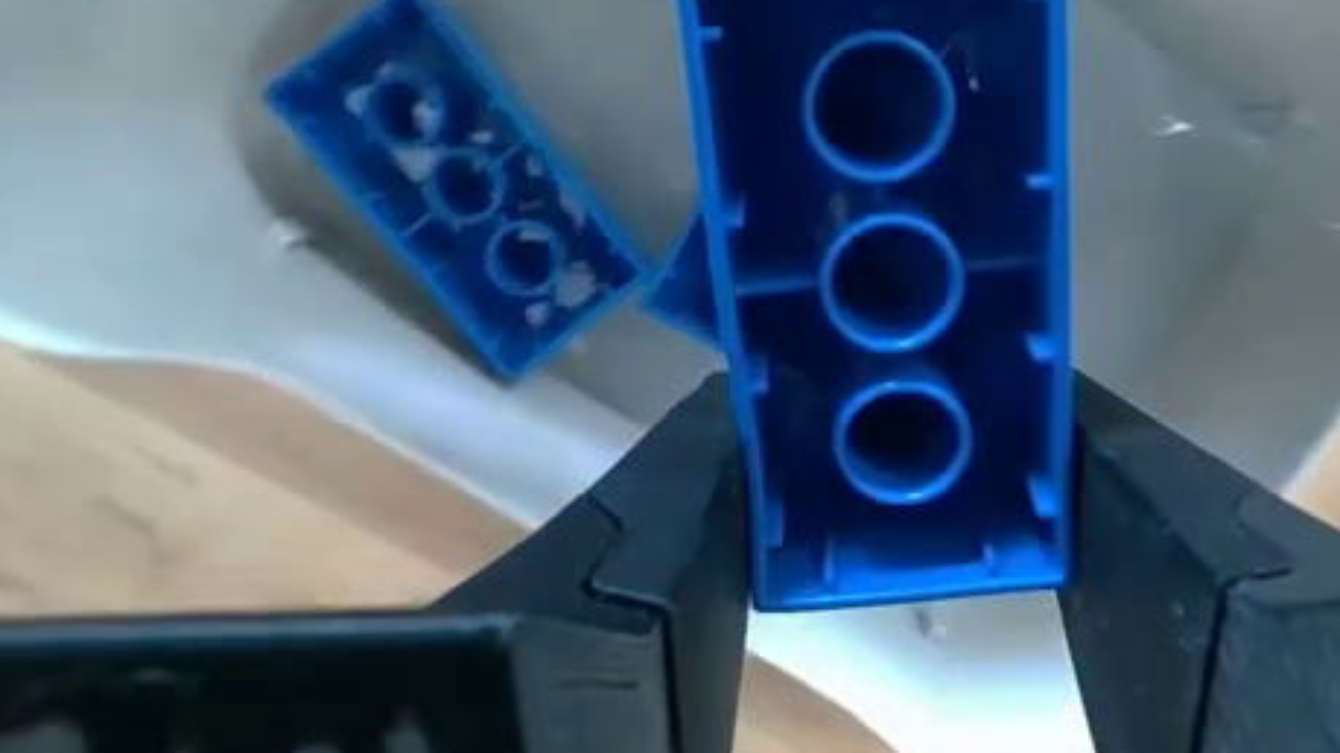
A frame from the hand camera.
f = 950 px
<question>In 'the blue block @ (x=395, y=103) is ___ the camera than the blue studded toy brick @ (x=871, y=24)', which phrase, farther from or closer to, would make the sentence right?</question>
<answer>farther from</answer>
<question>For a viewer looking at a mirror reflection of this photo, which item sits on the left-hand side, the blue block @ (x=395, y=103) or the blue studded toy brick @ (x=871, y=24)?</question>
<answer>the blue studded toy brick</answer>
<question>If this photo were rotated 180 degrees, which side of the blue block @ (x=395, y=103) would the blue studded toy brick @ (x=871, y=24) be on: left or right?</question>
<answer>left</answer>
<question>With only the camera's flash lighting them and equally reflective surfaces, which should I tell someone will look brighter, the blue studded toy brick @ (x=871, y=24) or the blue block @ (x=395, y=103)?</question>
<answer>the blue studded toy brick</answer>
